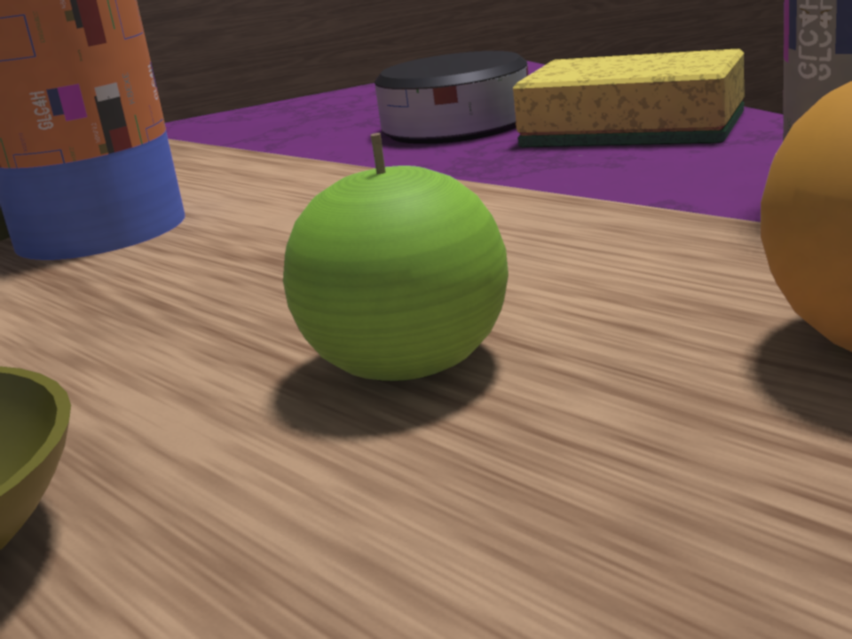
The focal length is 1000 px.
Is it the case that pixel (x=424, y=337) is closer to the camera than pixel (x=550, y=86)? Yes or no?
Yes.

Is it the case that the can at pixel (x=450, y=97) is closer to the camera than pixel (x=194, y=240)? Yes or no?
No.

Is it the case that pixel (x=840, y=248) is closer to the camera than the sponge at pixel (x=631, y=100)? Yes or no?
Yes.

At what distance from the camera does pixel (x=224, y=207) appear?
The camera is 46.7 centimetres from pixel (x=224, y=207).

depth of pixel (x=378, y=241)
I'd estimate 24.2 centimetres.

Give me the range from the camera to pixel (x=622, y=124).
Roughly 47.5 centimetres from the viewpoint.

